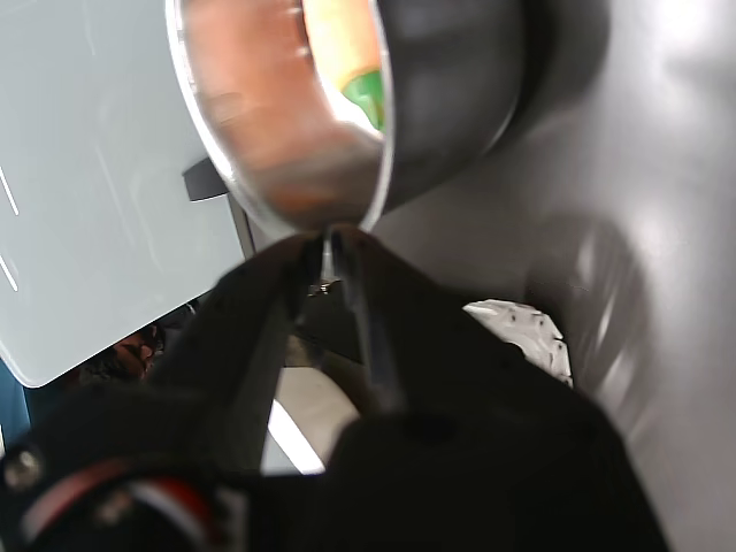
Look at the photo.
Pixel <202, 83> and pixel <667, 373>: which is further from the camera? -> Pixel <202, 83>
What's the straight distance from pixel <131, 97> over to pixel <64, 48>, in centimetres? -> 10.5 cm
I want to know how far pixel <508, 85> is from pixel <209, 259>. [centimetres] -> 50.7 cm
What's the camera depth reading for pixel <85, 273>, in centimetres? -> 52.0 cm
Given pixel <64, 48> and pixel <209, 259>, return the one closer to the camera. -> Pixel <64, 48>
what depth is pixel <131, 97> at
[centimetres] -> 46.6 cm
